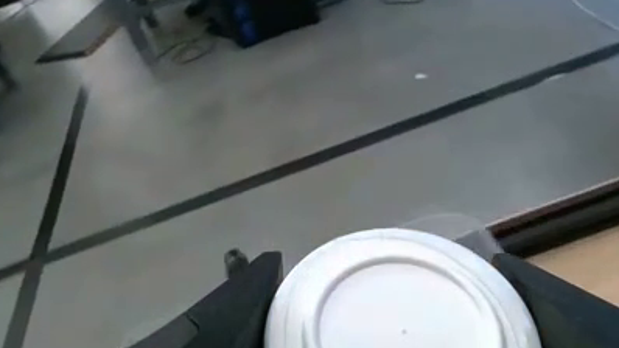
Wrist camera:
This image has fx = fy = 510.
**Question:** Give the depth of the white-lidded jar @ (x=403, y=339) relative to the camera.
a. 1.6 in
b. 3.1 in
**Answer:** b

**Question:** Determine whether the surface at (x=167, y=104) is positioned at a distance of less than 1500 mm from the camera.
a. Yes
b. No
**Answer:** b

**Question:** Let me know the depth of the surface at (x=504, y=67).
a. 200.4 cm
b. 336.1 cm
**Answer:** a

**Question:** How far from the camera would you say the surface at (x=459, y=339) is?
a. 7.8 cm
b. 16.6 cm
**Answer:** a

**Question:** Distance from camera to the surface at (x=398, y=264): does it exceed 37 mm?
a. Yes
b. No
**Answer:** a

